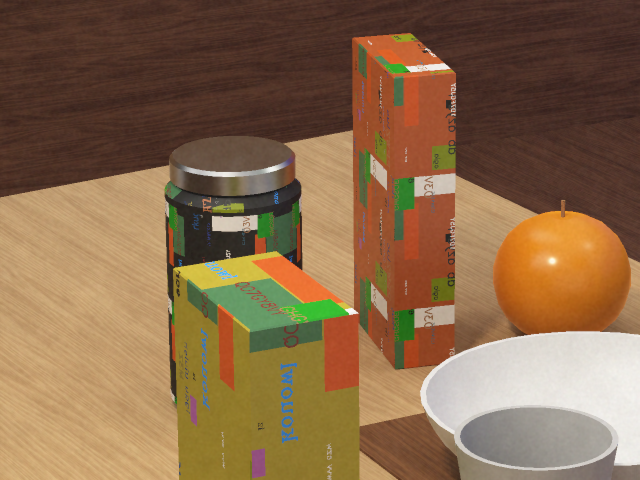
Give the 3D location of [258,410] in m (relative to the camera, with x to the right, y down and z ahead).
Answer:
(-0.028, 0.078, 1.314)

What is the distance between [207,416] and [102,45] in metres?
3.28

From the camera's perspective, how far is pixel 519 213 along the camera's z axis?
196.1cm

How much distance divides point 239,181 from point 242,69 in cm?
316.9

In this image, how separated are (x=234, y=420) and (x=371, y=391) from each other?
0.34 m

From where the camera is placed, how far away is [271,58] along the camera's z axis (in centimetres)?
474.7

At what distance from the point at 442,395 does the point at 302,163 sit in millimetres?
530

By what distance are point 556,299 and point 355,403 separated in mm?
382

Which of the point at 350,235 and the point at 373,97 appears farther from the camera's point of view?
the point at 350,235

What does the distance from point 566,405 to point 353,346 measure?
0.31 meters

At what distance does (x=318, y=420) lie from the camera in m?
1.33

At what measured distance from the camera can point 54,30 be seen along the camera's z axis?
4560 millimetres

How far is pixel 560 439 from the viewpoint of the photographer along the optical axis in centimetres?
143.9

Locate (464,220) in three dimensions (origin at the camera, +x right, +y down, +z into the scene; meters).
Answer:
(0.098, -0.013, 1.949)

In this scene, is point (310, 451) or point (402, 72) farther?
point (402, 72)

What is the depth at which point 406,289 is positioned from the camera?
1.68 metres

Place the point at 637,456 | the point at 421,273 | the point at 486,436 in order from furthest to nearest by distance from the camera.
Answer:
the point at 421,273 → the point at 637,456 → the point at 486,436

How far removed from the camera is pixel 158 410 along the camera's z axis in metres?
1.64

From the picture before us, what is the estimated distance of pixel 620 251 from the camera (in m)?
1.71

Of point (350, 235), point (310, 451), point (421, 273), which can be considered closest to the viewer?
point (310, 451)

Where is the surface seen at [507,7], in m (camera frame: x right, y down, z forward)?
(0.321, -0.398, 4.920)

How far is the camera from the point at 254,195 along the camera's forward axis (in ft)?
5.18

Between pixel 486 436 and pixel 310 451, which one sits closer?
pixel 310 451
